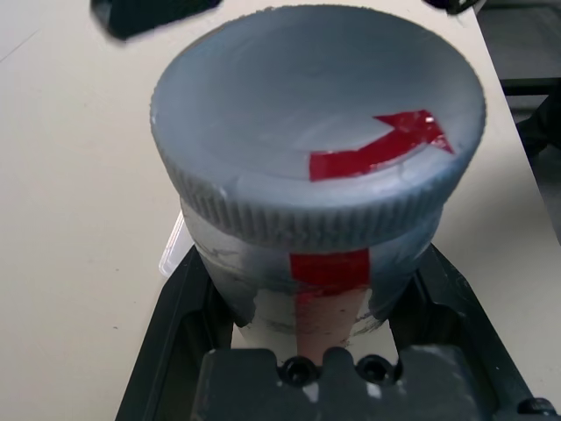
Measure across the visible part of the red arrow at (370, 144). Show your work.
True size ~ 2.1 cm
Edges: (309, 160), (440, 128)
Size in pixels = sqrt((440 - 309)**2 + (160 - 128)**2) = 135 px
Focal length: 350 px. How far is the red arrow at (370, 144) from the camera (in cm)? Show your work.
Distance from the camera = focal length * true size / size in pixels = 350 * 2.1 / 135 = 5.4 cm
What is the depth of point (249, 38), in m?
0.069
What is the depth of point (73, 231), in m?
0.279
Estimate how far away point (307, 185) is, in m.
0.050
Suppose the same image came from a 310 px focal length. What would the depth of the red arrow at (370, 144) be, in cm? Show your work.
Distance from the camera = focal length * true size / size in pixels = 310 * 2.1 / 135 = 4.8 cm
